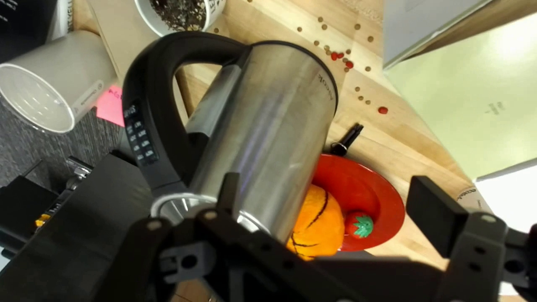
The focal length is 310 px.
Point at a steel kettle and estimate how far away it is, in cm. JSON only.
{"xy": [252, 134], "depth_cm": 27.8}
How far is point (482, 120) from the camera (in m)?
0.182
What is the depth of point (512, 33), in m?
0.146
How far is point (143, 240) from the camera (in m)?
0.097
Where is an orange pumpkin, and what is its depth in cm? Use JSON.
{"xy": [316, 240], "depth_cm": 44.8}
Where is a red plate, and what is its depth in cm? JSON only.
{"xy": [364, 193], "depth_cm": 48.1}
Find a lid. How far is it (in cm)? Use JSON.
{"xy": [36, 102], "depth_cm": 38.1}
